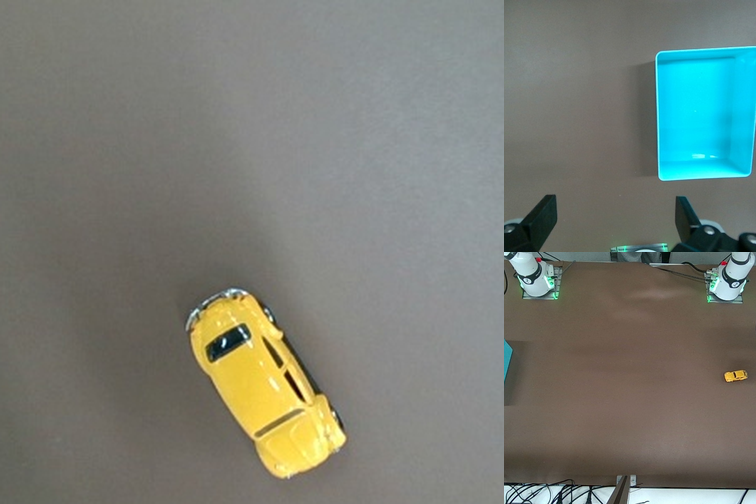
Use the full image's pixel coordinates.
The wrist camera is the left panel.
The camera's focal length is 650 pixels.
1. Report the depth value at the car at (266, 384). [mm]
The car at (266, 384) sits about 331 mm away.
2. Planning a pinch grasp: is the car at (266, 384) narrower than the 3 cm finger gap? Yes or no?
no
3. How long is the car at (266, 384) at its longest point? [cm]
I'd say 10.7 cm.
